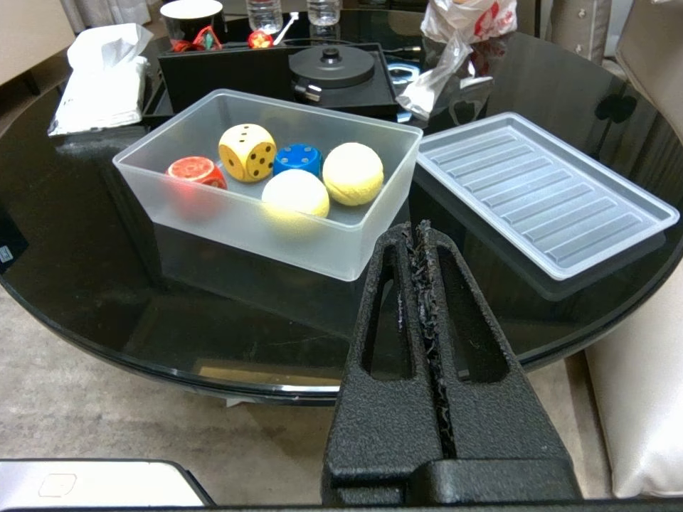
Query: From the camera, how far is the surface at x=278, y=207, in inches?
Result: 15.0 inches
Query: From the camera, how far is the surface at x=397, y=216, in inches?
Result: 19.3 inches
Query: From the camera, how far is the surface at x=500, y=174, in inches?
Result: 20.9 inches
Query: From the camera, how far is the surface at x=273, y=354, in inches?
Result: 14.7 inches
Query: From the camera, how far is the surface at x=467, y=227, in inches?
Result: 18.6 inches
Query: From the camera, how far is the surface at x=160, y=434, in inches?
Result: 29.9 inches
